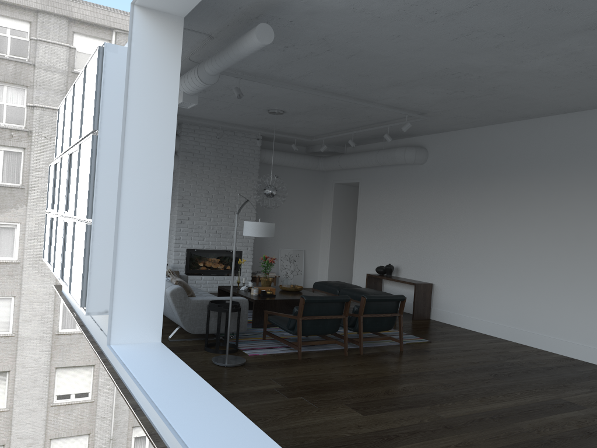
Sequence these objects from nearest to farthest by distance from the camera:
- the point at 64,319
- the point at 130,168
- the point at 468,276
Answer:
the point at 130,168, the point at 468,276, the point at 64,319

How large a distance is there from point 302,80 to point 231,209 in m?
4.50

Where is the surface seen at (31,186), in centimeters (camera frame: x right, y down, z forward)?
(-735, -103, 1421)

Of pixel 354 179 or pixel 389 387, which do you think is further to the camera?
pixel 354 179

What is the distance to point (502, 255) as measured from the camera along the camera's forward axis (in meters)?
7.72

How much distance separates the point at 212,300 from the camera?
5.92m

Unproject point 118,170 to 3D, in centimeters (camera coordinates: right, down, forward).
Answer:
(-159, -48, 456)

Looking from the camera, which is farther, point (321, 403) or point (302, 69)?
point (302, 69)

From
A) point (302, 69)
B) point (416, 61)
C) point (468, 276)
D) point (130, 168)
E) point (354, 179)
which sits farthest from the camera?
point (354, 179)

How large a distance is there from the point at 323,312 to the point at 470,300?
11.0 ft

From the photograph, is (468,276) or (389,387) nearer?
(389,387)

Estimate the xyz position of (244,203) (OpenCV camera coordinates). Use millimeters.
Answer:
(-588, -219, 5641)

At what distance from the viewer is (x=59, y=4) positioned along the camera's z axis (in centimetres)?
1438

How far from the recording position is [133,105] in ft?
11.4

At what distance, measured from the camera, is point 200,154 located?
392 inches

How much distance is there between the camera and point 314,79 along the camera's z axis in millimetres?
6217

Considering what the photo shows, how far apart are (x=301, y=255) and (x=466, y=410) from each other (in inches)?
299

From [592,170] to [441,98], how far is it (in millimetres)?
2131

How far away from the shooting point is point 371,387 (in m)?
4.87

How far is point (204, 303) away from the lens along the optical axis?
19.6ft

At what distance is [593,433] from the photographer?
4.08m

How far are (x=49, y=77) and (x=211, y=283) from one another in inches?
333

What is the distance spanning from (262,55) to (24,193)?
11275 millimetres
